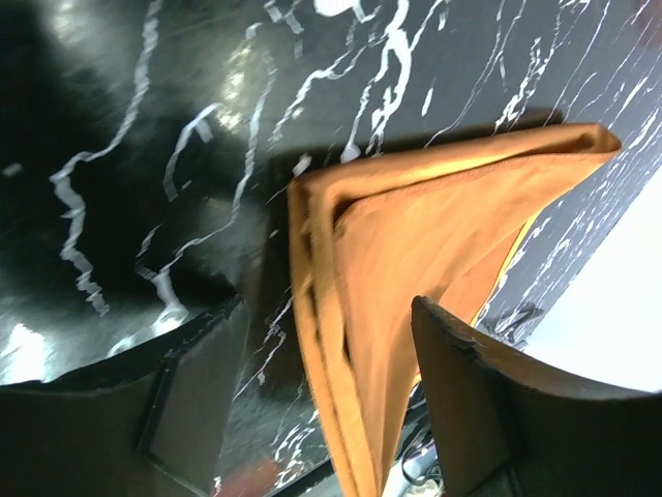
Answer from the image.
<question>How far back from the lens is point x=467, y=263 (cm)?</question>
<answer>25.3 centimetres.</answer>
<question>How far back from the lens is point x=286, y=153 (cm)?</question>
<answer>12.4 centimetres.</answer>
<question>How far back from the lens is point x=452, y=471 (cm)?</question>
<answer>9.7 centimetres.</answer>
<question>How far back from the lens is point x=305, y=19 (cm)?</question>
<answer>10.3 centimetres.</answer>
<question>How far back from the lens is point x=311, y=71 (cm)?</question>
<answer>11.3 centimetres.</answer>
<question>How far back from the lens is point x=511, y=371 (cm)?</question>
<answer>8.1 centimetres.</answer>
